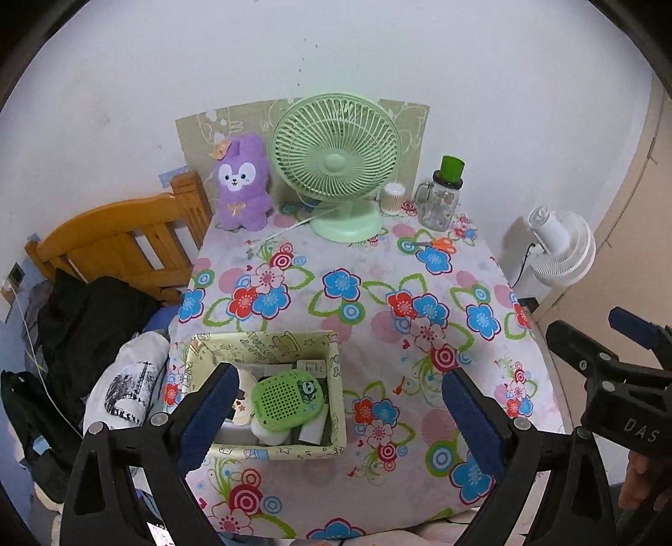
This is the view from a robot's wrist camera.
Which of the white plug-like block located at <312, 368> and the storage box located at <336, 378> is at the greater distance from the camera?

The white plug-like block

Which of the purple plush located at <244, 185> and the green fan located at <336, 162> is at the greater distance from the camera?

The purple plush

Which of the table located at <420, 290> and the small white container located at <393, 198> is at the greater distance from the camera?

The small white container

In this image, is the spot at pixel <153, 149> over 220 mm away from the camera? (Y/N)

Y

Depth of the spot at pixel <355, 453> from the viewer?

31.4 cm

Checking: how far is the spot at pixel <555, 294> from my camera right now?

109.1 cm

